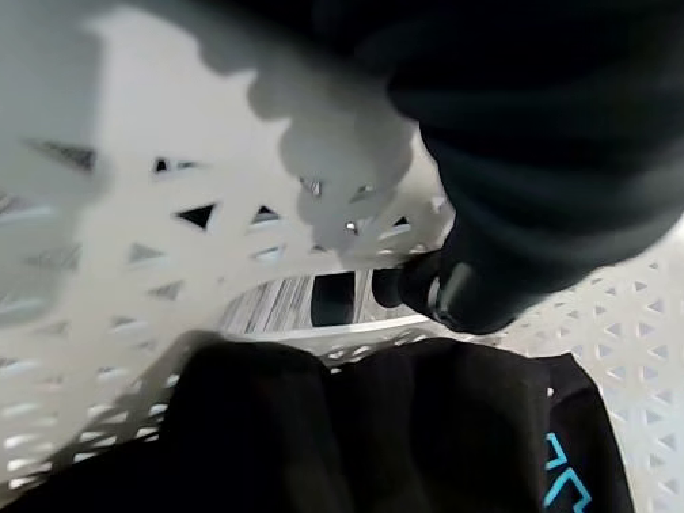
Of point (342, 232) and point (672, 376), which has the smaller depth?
point (342, 232)
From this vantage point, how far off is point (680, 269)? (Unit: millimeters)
approx. 175 millimeters
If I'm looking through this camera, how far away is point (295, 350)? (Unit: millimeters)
approx. 136 millimeters
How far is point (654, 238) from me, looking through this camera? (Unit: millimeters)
approx. 70 millimeters
